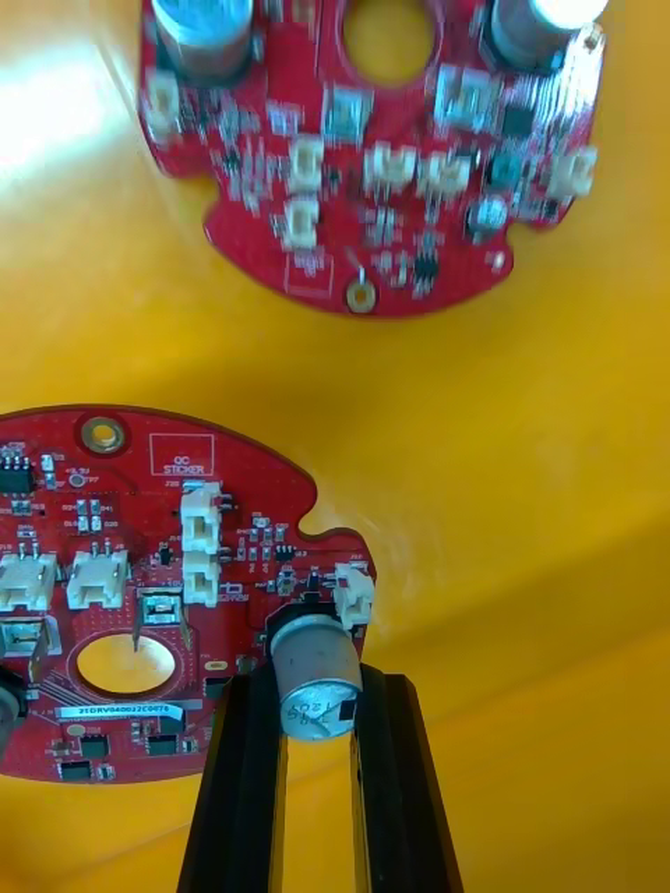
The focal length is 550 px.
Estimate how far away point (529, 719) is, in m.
0.18
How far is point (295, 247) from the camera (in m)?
0.11
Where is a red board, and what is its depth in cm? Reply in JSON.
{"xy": [296, 76], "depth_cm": 10.3}
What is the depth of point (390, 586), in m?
0.16
